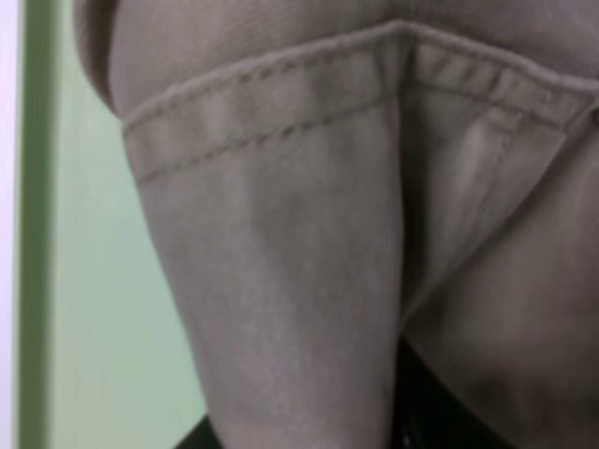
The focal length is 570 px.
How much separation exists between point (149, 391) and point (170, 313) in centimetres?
3.0

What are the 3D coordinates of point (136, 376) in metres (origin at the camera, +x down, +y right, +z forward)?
(0.055, -0.063, 0.213)

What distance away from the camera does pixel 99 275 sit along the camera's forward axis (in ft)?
0.697

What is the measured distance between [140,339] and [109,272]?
27 mm

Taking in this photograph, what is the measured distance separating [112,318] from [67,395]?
0.114 feet

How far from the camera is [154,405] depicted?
0.212 metres

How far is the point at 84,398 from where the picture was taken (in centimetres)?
21.6

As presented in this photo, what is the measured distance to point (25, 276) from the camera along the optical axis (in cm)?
21.6

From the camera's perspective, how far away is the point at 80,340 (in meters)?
0.215

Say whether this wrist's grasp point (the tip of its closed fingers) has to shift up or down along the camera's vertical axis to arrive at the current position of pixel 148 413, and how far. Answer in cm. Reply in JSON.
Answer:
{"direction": "down", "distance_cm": 3.9}

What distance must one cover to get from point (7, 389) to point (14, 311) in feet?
0.097

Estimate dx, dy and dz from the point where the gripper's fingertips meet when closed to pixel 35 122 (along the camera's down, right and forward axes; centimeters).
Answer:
(-6.9, -10.3, 8.8)

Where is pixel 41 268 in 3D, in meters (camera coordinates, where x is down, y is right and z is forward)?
(0.015, -0.098, 0.215)

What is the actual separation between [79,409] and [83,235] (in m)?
0.066

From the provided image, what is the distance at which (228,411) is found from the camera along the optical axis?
0.088 metres

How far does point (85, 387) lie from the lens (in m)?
0.215

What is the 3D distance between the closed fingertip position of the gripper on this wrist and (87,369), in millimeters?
127

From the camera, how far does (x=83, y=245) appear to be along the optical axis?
21.2 centimetres

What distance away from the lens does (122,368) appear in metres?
0.213

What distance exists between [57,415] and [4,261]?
6.2cm

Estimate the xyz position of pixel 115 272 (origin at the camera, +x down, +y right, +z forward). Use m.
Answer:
(0.017, -0.070, 0.212)
